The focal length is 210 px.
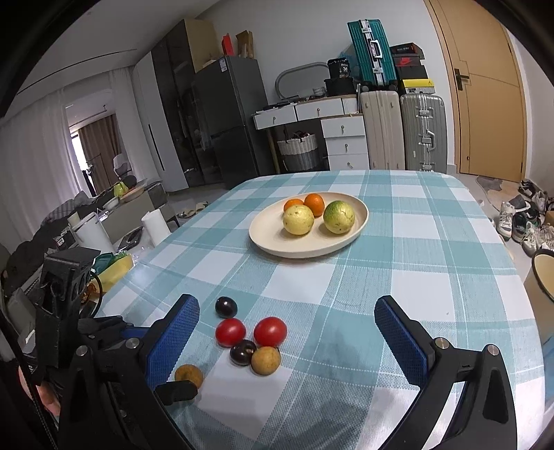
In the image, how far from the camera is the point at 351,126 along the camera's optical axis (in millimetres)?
1628

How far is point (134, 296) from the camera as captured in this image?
35.0cm

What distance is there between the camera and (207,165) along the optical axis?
2.99 m

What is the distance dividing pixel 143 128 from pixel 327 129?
3.55 meters

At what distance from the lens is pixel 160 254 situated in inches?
18.88

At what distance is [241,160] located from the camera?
8.008 ft

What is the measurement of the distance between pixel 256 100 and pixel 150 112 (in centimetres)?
222.7

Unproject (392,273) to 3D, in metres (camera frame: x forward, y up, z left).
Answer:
(0.268, -0.048, -0.146)

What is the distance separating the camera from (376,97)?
1361 millimetres

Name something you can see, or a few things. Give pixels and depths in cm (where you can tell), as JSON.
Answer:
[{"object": "cream plate", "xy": [267, 242]}, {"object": "fridge", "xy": [229, 121], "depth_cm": 218.9}]

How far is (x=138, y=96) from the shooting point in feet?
8.48

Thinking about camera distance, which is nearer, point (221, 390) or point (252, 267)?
point (221, 390)

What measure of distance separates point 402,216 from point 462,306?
0.759ft

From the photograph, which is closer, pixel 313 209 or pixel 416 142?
pixel 313 209

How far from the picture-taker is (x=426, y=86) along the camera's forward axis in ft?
4.01

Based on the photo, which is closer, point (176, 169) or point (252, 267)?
point (252, 267)

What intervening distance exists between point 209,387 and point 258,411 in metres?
0.06

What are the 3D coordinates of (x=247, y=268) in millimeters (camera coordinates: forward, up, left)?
(356, -49, 67)
